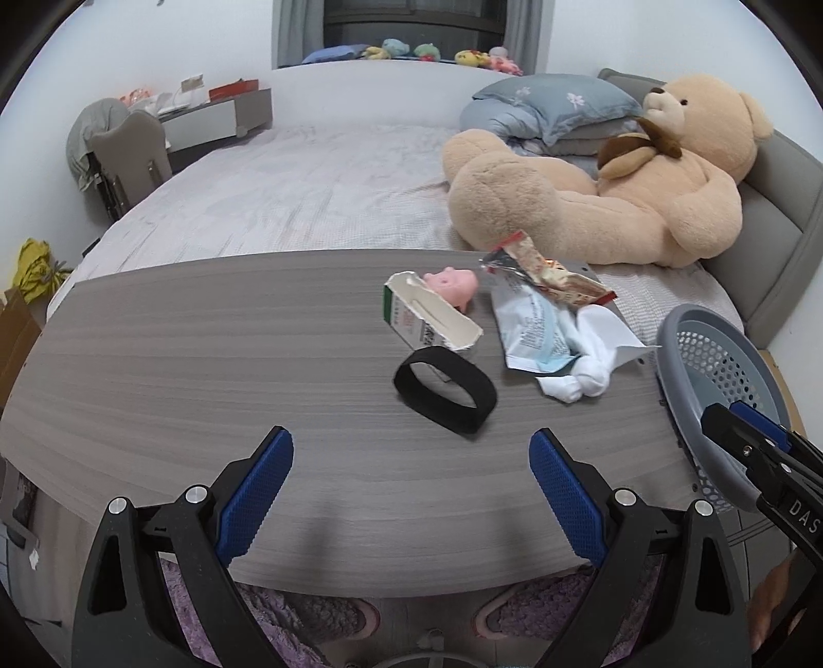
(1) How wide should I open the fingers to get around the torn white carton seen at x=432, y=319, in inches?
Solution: My estimate is 1.7 inches.
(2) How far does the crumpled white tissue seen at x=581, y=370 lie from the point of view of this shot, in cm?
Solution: 20.3 centimetres.
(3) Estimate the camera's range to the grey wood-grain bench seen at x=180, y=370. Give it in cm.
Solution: Somewhere near 20.6 centimetres.
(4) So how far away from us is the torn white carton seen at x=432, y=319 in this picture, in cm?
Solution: The torn white carton seen at x=432, y=319 sits about 20.9 centimetres away.
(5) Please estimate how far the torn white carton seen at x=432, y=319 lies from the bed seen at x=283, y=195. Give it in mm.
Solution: Roughly 654 millimetres.
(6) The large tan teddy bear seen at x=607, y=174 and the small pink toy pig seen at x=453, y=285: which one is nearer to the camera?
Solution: It looks like the small pink toy pig is nearer.
